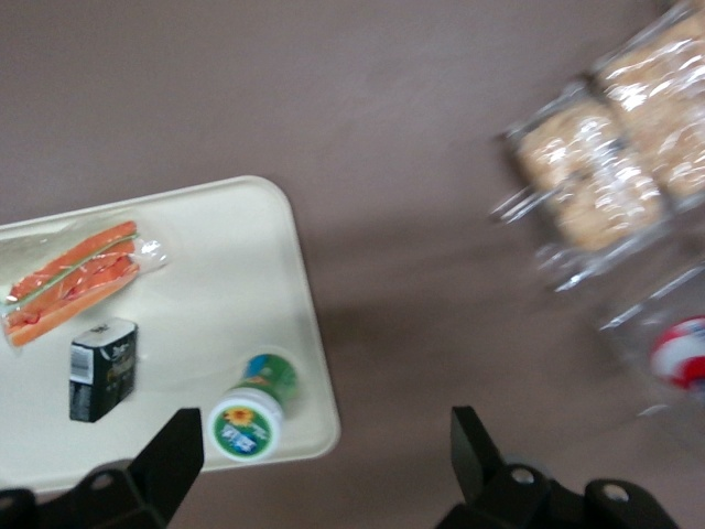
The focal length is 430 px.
[request] Tell me if the small black box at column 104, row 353 is further right than the fingers.
[reply] no
[request] What's the along-axis gap between the gripper tips and the small black box?
[reply] 0.186 meters
